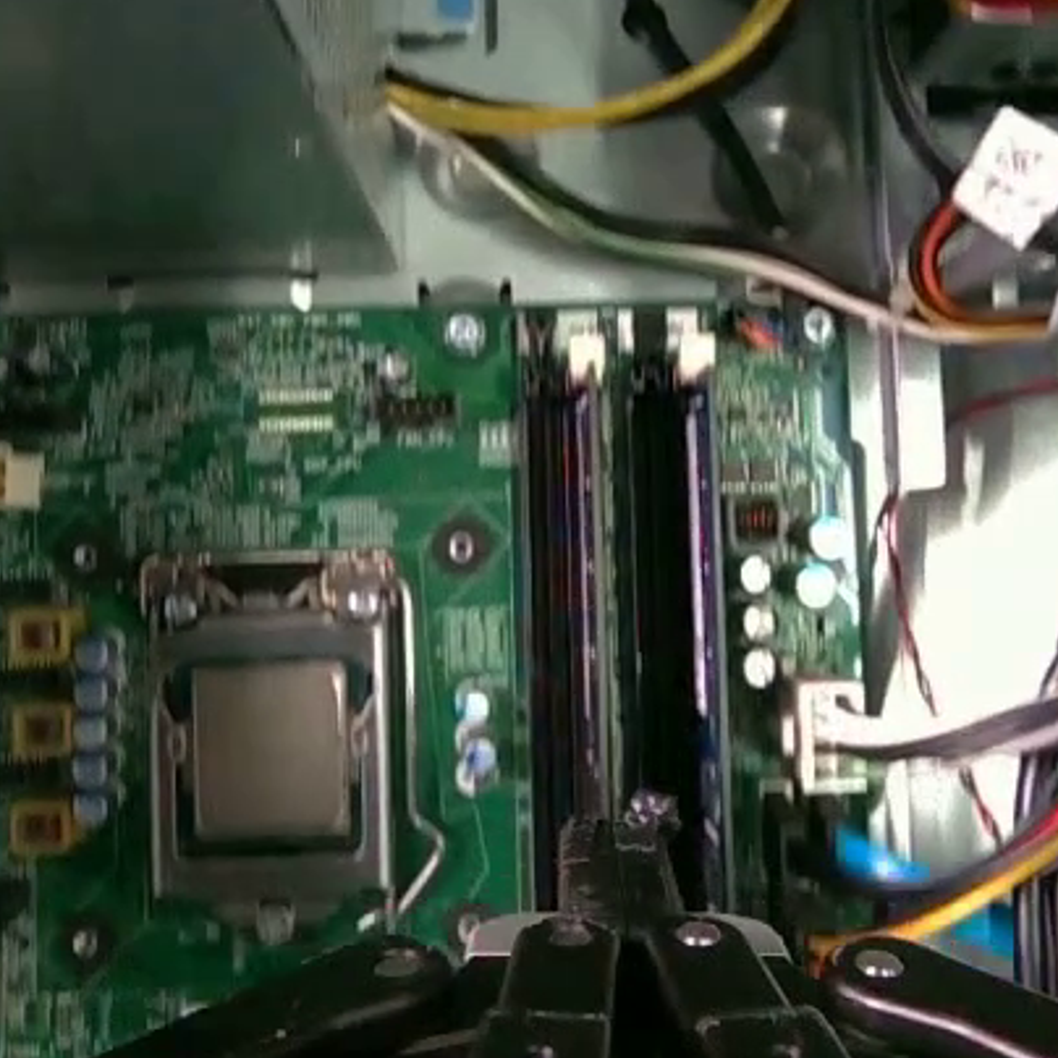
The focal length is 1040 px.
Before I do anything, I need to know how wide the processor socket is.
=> Approx. 1.2 inches.
